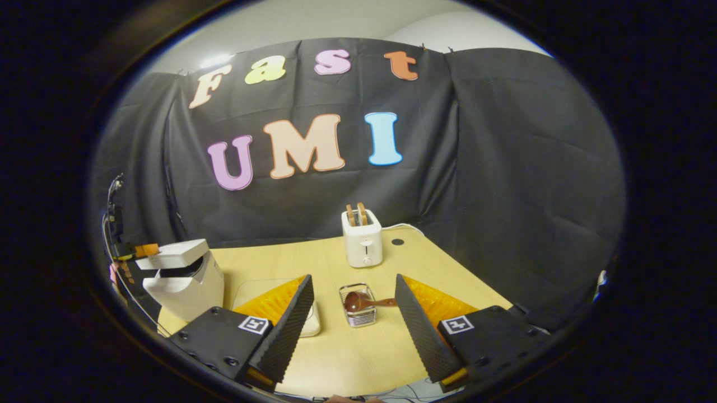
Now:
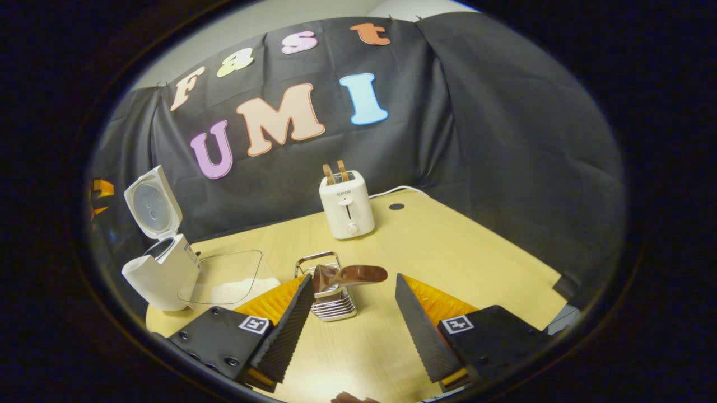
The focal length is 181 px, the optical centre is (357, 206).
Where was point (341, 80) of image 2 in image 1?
[367, 116]
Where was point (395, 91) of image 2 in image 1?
[412, 135]
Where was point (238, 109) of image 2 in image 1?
[266, 128]
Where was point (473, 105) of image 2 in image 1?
[477, 156]
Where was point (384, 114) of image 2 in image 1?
[399, 157]
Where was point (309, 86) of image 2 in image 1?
[337, 118]
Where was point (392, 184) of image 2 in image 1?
[395, 221]
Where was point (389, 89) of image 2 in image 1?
[407, 132]
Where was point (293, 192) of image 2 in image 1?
[306, 215]
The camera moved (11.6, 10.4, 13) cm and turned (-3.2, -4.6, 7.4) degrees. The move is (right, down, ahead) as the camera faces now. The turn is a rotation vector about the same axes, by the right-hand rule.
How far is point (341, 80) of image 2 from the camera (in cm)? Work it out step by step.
In image 1: (367, 116)
Lens distortion: too large to triangulate
Depth ≈ 65.1 cm
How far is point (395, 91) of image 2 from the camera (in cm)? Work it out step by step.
In image 1: (412, 135)
Lens distortion: too large to triangulate
Depth ≈ 67.6 cm
